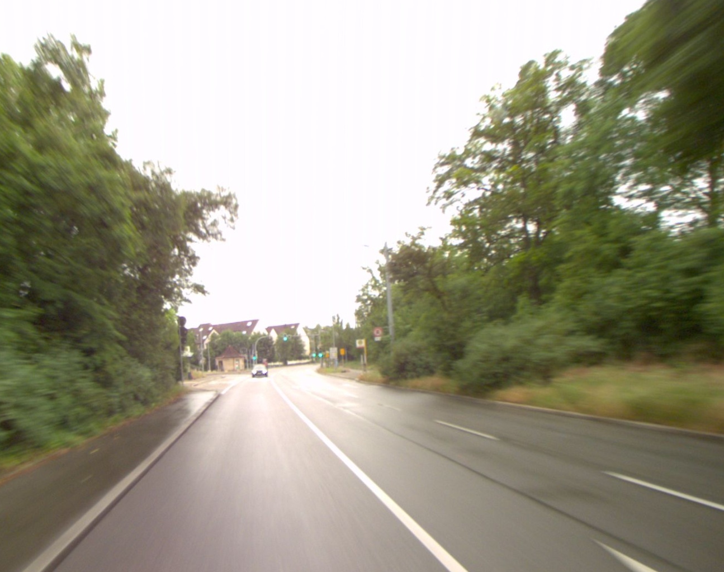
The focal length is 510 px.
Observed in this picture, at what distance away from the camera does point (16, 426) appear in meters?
6.80

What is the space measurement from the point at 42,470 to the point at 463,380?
50.1 feet

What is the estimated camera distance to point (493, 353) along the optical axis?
718 inches

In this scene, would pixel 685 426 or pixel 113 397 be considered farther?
pixel 113 397

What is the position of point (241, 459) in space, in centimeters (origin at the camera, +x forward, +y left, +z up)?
(834, 213, -302)

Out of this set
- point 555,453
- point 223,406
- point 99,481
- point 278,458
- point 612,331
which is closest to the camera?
point 99,481

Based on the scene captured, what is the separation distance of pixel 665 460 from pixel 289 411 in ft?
33.3

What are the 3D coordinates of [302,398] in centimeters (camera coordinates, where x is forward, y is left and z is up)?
(2181, 275, -492)

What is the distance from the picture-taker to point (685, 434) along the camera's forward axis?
1024 centimetres

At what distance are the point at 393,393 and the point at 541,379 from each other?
8171mm

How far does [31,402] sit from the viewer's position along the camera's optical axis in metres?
7.49

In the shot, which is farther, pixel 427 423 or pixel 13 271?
pixel 427 423

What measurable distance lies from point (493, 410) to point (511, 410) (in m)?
0.52

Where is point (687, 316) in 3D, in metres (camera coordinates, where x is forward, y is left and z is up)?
(19.89, -10.46, -1.24)

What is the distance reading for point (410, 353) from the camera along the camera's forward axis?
26844 millimetres

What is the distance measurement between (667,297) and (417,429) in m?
12.9

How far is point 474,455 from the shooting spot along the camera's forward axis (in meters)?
8.74

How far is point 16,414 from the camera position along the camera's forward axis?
737 centimetres

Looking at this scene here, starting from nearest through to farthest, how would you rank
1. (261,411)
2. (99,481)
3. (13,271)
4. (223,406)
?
(99,481) → (13,271) → (261,411) → (223,406)

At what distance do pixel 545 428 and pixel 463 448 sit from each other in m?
3.56

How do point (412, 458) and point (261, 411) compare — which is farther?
point (261, 411)

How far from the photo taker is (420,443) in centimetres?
1002

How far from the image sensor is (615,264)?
29.7 meters
